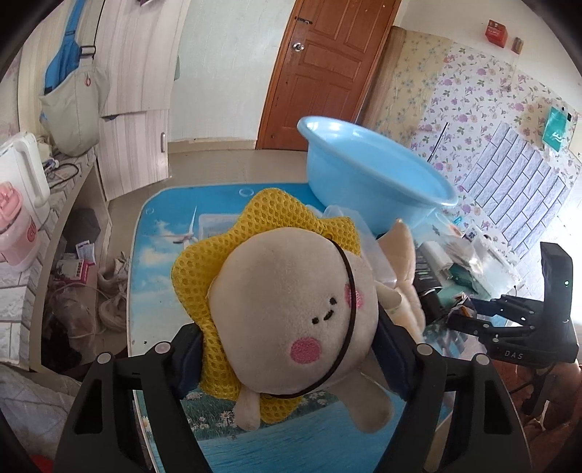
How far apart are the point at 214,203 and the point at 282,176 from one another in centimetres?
125.5

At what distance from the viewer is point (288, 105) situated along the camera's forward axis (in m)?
1.46

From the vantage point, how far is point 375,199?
0.22m

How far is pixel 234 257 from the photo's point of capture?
0.08m

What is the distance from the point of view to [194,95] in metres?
1.12

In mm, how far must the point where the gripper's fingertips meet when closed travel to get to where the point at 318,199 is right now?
186

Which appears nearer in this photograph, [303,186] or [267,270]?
[267,270]

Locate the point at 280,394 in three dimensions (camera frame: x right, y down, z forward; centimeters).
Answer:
(-0.5, 5.8, 7.2)

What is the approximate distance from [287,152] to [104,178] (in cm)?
140.0

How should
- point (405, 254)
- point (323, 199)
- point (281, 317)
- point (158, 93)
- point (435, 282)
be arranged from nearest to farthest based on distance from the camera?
1. point (281, 317)
2. point (405, 254)
3. point (435, 282)
4. point (323, 199)
5. point (158, 93)

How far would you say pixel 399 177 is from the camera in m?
0.36

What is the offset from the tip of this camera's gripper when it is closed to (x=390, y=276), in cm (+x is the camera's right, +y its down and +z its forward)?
(7.0, -1.2, 1.7)

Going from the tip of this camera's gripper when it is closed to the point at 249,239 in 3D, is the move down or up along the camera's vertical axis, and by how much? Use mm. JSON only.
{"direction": "up", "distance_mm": 36}

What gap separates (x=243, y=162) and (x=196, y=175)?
1.219 ft

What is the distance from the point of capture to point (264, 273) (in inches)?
3.02

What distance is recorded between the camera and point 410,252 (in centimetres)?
17.9

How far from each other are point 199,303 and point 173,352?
2.4 cm

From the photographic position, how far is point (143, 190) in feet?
3.33

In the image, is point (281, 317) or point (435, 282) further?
point (435, 282)

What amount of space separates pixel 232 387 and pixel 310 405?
8.0cm

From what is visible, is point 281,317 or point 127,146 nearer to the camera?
point 281,317

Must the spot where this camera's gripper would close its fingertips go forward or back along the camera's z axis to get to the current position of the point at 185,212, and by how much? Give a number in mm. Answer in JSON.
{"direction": "forward", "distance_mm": 98}

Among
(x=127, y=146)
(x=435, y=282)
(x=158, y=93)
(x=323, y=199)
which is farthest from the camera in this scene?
(x=127, y=146)

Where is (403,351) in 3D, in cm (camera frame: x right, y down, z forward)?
(4.0, 3.9, 6.6)

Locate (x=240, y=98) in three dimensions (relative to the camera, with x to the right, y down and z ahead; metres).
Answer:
(-0.360, -1.002, 1.282)

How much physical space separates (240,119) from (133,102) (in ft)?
3.28

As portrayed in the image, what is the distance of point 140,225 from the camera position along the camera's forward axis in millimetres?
198
